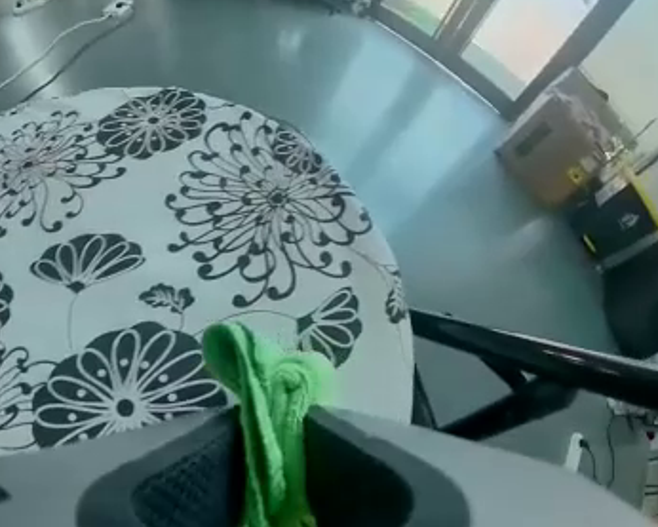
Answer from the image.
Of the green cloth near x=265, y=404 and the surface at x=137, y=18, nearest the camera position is the green cloth near x=265, y=404.
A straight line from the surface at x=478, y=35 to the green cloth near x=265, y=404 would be 278.7 centimeters long.
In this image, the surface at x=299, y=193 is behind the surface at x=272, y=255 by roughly 2.7 centimeters.
